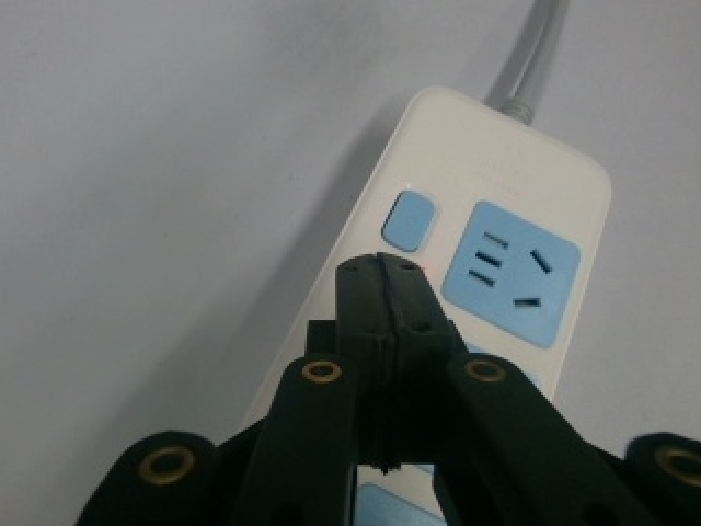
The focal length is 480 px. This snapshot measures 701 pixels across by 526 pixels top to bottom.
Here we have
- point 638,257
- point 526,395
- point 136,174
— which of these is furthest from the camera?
point 638,257

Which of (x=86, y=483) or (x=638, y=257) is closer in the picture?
(x=86, y=483)

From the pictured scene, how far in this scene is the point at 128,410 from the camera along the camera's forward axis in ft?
0.448

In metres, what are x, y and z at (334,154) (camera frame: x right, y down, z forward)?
(-0.006, -0.040, 0.174)

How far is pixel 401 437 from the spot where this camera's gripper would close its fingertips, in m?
0.040

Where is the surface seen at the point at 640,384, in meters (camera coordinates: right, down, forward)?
(0.098, 0.041, 0.164)

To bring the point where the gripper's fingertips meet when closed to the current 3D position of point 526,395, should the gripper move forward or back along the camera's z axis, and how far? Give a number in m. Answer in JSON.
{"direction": "back", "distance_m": 0.047}

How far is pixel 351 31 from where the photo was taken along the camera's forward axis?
0.193 m

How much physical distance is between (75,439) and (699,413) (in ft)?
0.654

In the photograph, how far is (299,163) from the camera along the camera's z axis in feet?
0.559

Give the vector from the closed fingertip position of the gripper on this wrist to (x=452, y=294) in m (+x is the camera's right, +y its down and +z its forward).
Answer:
(0.023, 0.001, 0.019)

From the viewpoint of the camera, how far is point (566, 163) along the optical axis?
0.499ft

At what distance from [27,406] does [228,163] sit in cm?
9.8

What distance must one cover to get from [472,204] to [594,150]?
8.3 centimetres

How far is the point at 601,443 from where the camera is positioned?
156mm

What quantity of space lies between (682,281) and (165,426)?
0.186 metres

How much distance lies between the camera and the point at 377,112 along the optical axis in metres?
0.183

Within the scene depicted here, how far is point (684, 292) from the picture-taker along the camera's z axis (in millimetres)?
178

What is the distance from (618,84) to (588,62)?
0.052 feet

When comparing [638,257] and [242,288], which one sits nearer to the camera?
[242,288]

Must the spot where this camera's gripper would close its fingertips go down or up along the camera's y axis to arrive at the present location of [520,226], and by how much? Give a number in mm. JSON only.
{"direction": "up", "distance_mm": 18}

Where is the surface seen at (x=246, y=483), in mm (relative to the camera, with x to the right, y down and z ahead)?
(-11, 24, 51)

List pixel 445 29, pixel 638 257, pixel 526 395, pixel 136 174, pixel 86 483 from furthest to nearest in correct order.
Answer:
pixel 445 29
pixel 638 257
pixel 136 174
pixel 86 483
pixel 526 395

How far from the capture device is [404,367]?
7.9 centimetres

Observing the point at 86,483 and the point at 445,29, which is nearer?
the point at 86,483

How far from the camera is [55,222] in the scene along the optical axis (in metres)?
0.150

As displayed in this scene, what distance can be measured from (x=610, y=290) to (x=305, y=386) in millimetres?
145
